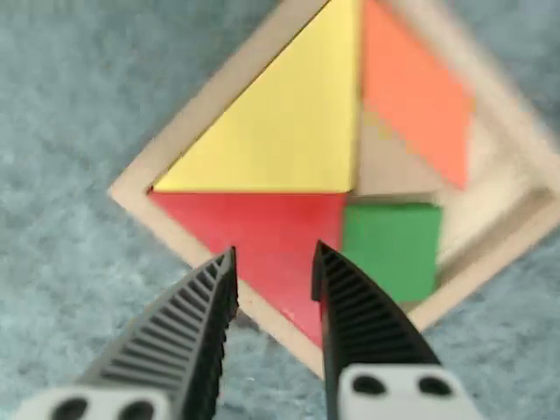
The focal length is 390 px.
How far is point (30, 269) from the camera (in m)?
0.158
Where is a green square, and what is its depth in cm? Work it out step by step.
Position in the image: (389, 240)
Edges: (342, 248), (436, 254)
Size in the image = sqrt((436 - 342)^2 + (254 - 248)^2) = 94 px
Physical size ≈ 3.5 cm
Depth = focal length * physical size / size in the image = 390 * 3.5 / 94 = 14.5 cm
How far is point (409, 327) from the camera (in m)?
0.090
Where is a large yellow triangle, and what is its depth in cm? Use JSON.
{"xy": [284, 137], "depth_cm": 13.3}
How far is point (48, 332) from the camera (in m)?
0.166
